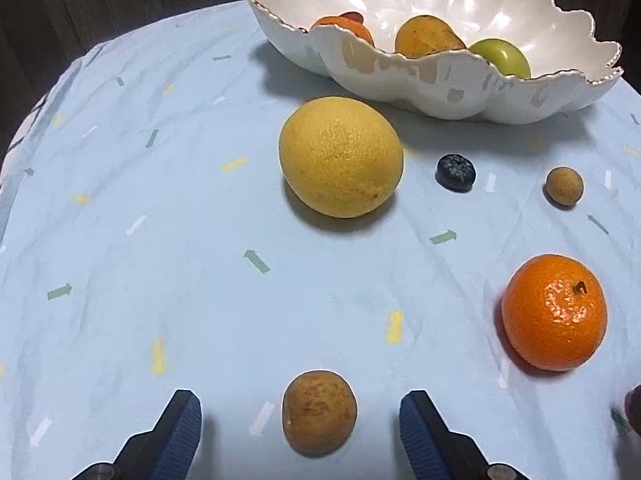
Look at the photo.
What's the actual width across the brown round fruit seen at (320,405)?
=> 2.4cm wide.
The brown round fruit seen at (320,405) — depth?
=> About 12.2cm.
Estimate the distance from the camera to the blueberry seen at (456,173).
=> 18.6cm or so.
